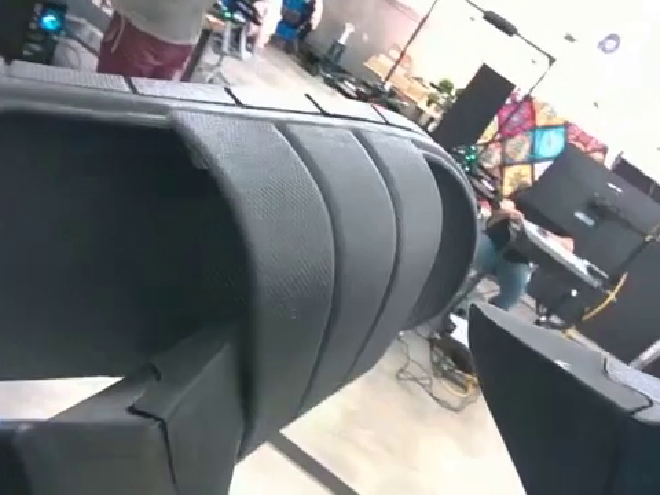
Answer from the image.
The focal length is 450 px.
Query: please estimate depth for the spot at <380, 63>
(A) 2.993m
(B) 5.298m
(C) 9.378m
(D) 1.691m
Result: B
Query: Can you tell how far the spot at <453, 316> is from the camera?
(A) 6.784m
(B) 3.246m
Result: B
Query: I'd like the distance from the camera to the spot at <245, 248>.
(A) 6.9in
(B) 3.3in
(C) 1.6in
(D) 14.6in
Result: B
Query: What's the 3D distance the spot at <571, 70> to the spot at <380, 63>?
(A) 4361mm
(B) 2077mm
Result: B
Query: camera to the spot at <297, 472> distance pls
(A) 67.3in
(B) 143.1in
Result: A
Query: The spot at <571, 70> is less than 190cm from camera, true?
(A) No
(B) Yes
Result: A
